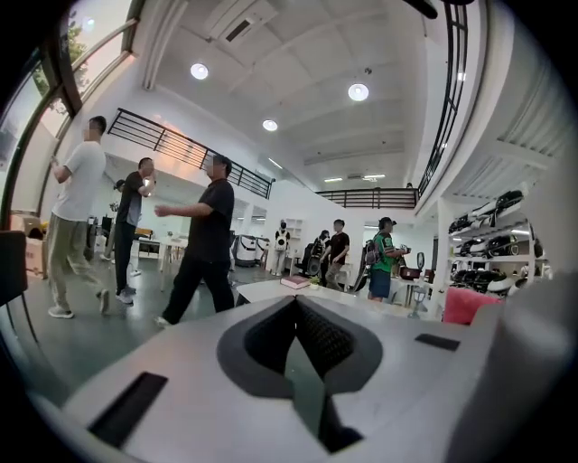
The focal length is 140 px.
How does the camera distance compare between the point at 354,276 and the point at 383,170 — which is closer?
the point at 354,276

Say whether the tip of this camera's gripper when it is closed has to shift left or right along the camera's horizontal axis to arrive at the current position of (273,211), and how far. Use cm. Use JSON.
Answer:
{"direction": "left", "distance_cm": 72.6}

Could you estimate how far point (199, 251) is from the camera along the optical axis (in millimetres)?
900

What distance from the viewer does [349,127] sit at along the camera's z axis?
14.067 ft

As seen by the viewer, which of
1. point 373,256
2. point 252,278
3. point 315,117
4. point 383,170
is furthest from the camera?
point 383,170

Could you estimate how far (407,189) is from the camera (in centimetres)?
416.0

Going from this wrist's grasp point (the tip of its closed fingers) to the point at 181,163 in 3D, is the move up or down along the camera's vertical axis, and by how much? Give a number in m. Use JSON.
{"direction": "up", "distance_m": 1.932}

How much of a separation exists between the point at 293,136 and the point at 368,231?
5079 mm

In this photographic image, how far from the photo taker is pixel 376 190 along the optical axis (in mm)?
4827

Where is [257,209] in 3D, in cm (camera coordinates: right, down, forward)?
(-136.7, -82.4, 526.8)

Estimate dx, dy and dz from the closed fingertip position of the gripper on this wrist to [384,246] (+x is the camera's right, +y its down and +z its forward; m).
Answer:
(1.369, 0.191, 1.708)

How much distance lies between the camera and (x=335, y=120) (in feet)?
13.736

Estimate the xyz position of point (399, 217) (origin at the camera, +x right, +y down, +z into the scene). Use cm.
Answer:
(393.2, -46.5, 425.2)

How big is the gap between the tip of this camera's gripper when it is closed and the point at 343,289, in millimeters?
3924

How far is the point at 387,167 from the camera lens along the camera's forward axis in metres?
5.516

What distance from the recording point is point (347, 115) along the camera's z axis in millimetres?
3836

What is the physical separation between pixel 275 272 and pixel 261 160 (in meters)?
4.504

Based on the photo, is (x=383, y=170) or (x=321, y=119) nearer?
(x=321, y=119)

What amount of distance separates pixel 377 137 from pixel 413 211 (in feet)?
10.444

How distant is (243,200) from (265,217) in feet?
3.508

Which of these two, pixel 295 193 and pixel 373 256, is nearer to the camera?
pixel 373 256

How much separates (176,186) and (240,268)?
3.378 m

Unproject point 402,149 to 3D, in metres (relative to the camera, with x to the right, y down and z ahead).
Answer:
(4.659, -3.419, 4.351)

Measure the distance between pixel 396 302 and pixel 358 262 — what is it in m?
1.751

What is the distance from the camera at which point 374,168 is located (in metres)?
5.927

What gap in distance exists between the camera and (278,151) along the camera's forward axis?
556.9 cm

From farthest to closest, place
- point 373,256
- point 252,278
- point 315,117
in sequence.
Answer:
point 315,117
point 252,278
point 373,256
